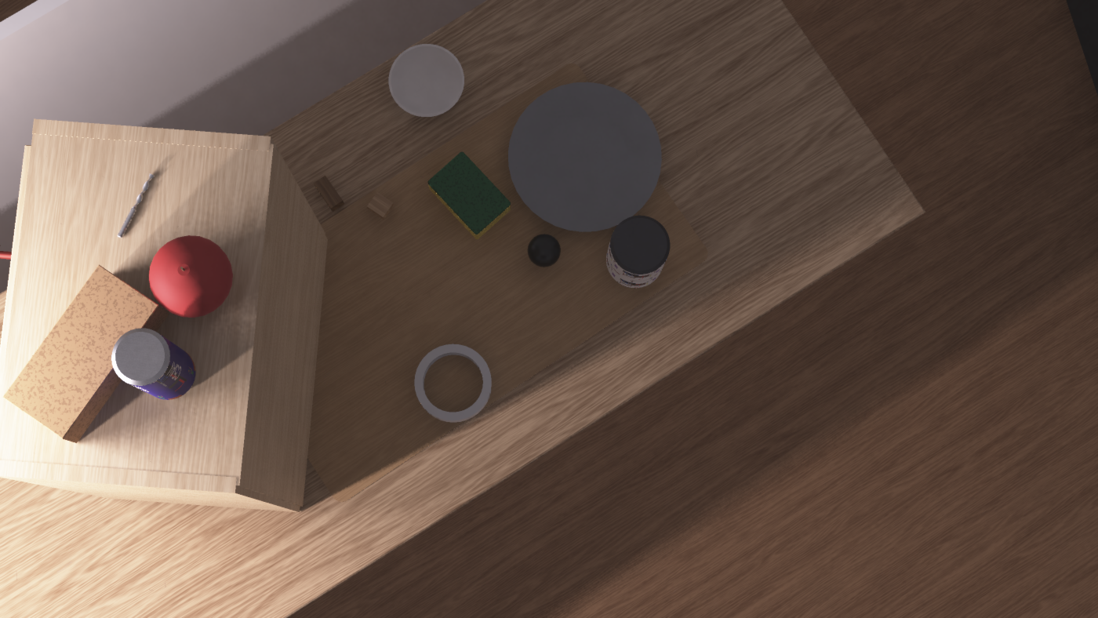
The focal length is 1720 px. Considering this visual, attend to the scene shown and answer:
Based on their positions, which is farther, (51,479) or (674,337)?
(674,337)

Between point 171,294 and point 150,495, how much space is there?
37.2cm

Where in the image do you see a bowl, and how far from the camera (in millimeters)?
(426, 80), 2260 millimeters

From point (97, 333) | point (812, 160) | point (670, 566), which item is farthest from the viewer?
point (670, 566)

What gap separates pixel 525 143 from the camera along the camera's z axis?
7.341 ft

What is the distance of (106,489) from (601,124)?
80.3cm

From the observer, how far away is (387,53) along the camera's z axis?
2989 mm

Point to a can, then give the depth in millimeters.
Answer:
(153, 364), 1566 millimeters

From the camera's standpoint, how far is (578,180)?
2.24 m

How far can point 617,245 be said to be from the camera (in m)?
2.12

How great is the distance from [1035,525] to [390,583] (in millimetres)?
1110

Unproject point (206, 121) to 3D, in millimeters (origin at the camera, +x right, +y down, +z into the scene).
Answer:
(-550, -302, 2770)

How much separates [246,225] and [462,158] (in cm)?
53.2

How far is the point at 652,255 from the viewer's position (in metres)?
2.12

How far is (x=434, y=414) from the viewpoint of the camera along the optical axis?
85.40 inches

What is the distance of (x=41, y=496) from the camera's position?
217.2 centimetres

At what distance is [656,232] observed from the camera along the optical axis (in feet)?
6.96

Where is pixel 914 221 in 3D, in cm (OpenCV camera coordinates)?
(64.6, -15.4, 304.2)

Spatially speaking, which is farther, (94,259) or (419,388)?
(419,388)
